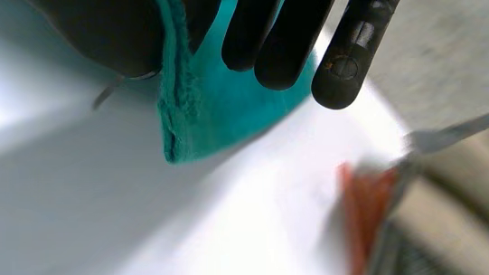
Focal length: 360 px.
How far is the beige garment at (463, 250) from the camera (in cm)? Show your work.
Actual span ≈ 3.3 cm
Endpoints: (449, 269), (485, 223)
Span in pixels = √((485 - 449)² + (269 - 223)²) = 58 px
Distance = focal length × actual span / span in pixels = 360 × 3.3 / 58 = 20.5 cm
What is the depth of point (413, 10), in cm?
57.4
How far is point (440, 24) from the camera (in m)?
0.562
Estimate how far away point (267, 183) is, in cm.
28.9
